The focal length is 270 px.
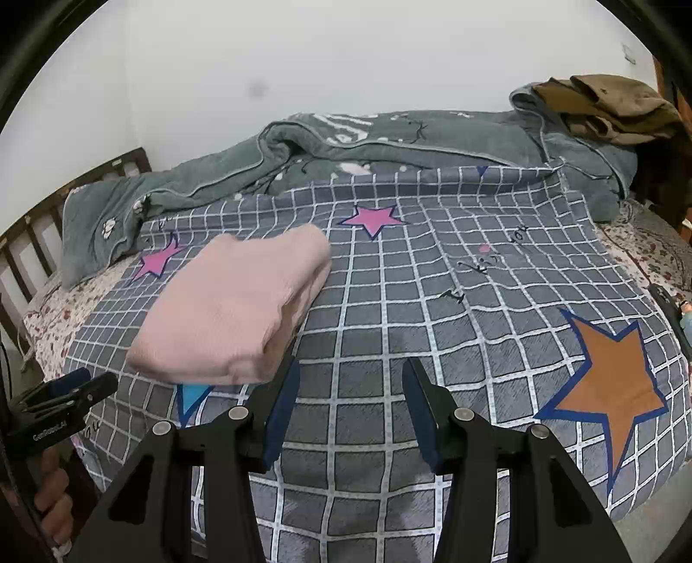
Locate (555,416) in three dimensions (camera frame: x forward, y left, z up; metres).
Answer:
(0.148, -0.163, -0.097)

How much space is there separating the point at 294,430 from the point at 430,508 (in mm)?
121

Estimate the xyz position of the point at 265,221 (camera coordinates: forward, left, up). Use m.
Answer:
(0.534, 0.184, 0.158)

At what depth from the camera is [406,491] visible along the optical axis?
149 mm

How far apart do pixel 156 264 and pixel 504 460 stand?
627 millimetres

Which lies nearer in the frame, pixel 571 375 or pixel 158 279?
pixel 571 375

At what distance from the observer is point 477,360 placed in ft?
0.650

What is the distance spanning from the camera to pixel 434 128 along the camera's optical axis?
0.511 meters

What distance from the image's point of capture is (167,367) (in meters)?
0.192

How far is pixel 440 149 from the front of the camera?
0.469m

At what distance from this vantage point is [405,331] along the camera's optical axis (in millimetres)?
244

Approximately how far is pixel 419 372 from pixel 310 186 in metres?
0.493

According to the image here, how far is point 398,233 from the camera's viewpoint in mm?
417

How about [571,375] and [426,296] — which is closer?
[571,375]

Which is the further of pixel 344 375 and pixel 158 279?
pixel 158 279

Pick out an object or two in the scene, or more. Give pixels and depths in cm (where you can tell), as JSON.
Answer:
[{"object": "grey grid-patterned sheet", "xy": [389, 346], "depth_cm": 23.2}, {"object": "olive-brown garment", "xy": [606, 104]}]

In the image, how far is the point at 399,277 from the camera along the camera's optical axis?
322mm

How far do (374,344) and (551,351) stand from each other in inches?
6.53
